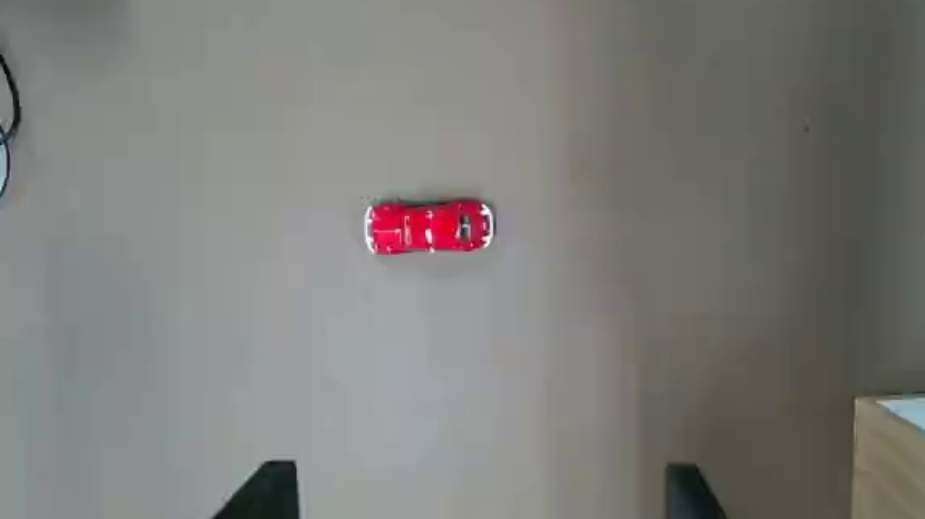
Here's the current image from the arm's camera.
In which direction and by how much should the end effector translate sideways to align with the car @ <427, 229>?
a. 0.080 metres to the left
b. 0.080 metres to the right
a
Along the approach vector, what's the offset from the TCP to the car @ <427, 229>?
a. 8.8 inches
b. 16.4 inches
b
